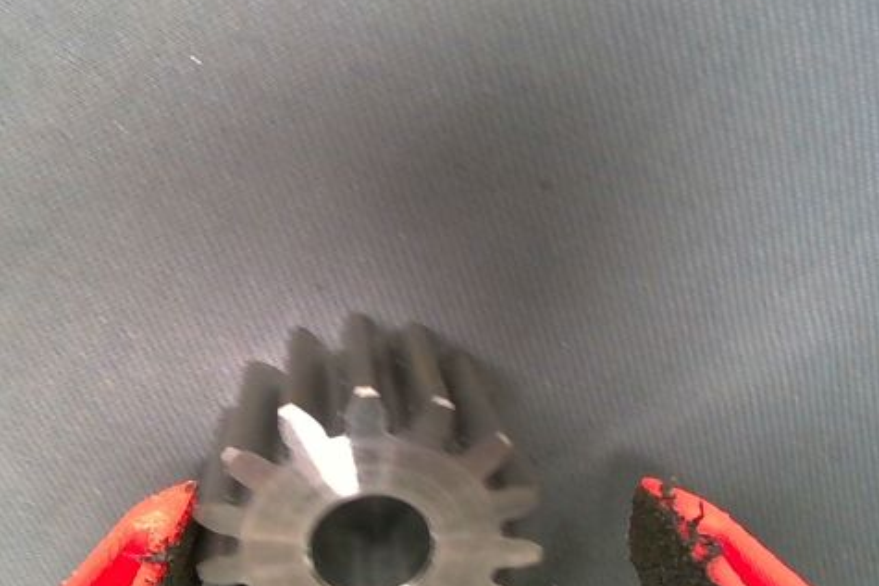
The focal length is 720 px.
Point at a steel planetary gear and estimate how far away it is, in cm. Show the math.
Position in the image: (374, 455)
Endpoints: (204, 579), (501, 433)
Apparent size = √((501 − 204)² + (579 − 433)²) = 331 px
True size ≈ 3.9 cm
Depth = focal length × true size / apparent size = 720 × 3.9 / 331 = 8.5 cm
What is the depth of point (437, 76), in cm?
9.0
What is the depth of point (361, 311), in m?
0.101
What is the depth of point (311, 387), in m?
0.088
